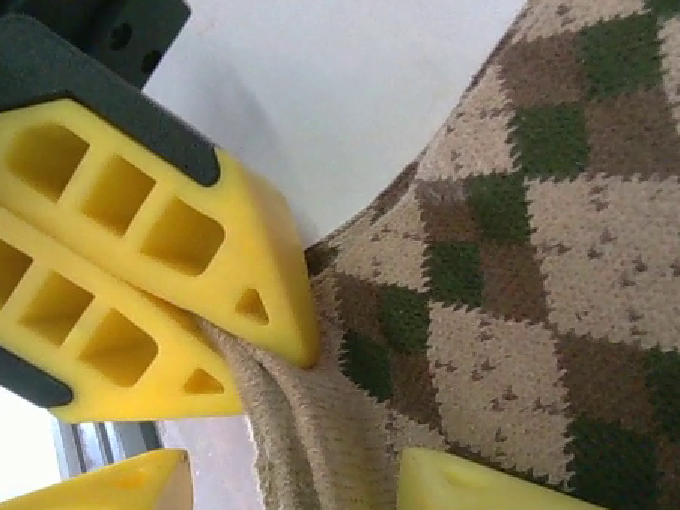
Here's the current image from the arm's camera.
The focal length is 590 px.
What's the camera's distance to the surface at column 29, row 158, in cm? 9.0cm
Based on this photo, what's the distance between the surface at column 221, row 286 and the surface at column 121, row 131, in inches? 1.1in
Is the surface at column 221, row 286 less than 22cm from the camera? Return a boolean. True
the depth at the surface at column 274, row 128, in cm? 16.5cm
